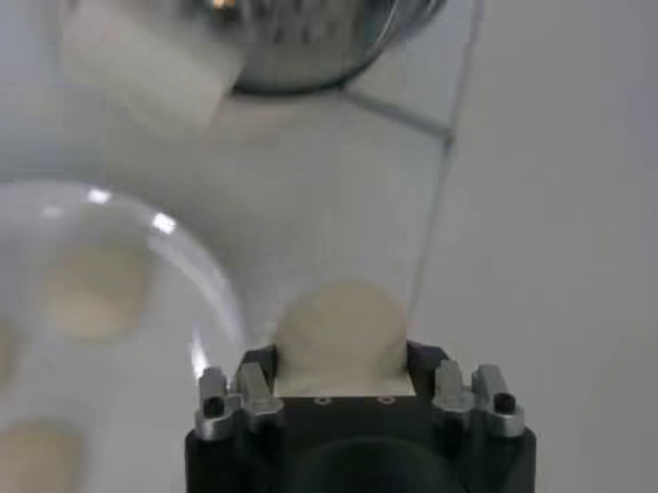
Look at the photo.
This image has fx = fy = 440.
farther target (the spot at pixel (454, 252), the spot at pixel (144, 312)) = spot at pixel (454, 252)
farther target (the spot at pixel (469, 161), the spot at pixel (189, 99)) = spot at pixel (469, 161)
